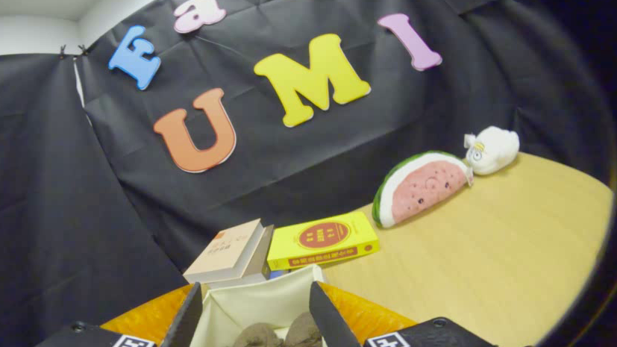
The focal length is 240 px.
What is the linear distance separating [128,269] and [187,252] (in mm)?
310

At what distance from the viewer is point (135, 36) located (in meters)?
0.700

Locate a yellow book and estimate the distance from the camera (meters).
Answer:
(323, 239), 0.586 meters

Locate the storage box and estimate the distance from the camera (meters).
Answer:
[254, 298], 0.331 meters

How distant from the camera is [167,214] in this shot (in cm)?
91.2

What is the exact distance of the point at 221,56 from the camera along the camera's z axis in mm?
778

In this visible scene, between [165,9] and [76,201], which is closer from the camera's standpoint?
[76,201]

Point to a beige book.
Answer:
(228, 251)

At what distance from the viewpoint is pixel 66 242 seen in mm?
491

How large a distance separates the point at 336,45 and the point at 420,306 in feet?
3.066

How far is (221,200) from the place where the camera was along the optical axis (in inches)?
35.39

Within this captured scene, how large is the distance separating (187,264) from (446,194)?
1.126 meters

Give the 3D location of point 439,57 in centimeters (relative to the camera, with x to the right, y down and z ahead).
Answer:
(59.6, -55.8, 78.7)

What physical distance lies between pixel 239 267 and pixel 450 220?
53.9 cm

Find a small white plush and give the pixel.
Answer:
(492,150)

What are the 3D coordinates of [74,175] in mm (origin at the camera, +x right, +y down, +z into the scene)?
(-922, 3, 614)

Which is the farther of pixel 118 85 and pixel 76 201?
pixel 118 85

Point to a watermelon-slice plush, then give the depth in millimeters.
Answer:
(420, 189), 582 millimeters

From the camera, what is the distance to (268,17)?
744 millimetres

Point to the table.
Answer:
(493, 257)

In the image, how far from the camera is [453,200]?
0.586m

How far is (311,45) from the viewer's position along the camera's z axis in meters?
0.785
